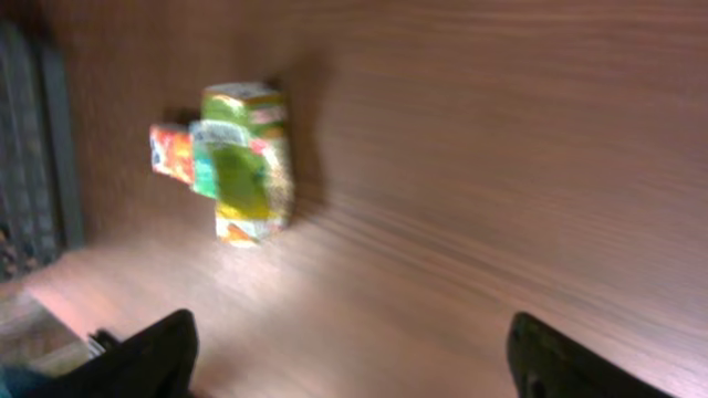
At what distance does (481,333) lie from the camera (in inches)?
10.34

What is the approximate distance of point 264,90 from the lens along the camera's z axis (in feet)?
1.015

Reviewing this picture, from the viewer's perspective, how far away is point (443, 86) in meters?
0.249

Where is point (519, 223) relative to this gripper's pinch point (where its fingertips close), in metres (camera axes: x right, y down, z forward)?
(0.112, -0.017, 0.143)

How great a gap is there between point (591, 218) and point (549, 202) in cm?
2.4

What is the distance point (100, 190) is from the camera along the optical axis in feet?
1.737

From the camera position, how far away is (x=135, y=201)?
19.02 inches

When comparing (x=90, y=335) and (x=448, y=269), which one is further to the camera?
(x=90, y=335)

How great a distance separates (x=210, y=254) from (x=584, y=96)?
38.5 cm

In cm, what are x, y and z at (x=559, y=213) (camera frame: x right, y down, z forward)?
(13.1, 1.0, 22.4)

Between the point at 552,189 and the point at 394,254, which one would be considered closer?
the point at 552,189

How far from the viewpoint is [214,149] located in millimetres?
307

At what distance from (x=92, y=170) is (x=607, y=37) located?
630 mm

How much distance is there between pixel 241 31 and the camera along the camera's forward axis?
1.105 ft

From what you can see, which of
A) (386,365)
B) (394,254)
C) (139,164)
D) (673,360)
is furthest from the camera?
(139,164)

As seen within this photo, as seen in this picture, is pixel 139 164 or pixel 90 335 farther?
pixel 90 335

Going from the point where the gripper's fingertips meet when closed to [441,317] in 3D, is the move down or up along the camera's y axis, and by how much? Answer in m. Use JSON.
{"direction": "down", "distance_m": 0.058}

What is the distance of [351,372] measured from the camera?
0.334 meters

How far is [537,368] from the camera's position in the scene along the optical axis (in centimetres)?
8.0

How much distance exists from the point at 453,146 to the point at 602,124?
0.087m

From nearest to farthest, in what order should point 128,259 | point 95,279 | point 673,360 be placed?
point 673,360 → point 128,259 → point 95,279

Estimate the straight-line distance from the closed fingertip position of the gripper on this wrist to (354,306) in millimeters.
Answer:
234

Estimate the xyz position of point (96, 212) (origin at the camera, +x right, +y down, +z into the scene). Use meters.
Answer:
(-0.391, 0.023, 0.547)

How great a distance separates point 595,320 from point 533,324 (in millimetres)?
185

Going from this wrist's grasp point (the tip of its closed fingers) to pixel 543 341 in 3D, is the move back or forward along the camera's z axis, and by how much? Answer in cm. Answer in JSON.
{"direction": "back", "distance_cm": 1.7}

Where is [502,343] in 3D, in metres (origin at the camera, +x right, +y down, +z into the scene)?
(0.109, 0.104, 0.256)

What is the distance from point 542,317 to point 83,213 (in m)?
0.653
